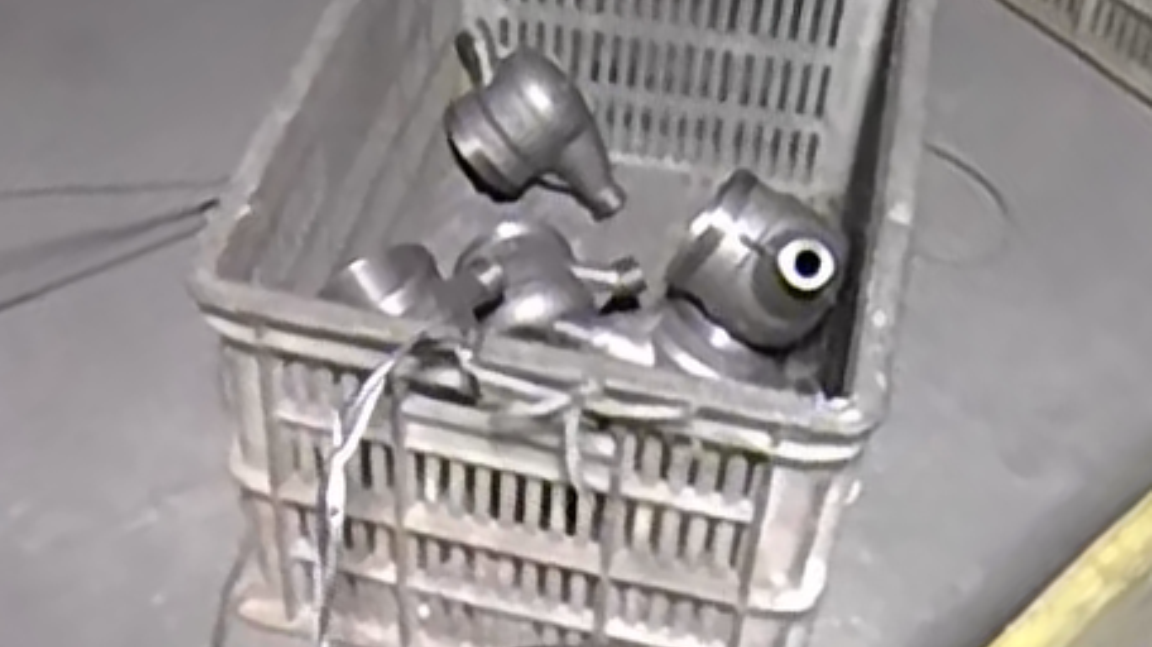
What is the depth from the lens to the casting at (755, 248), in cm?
90.1
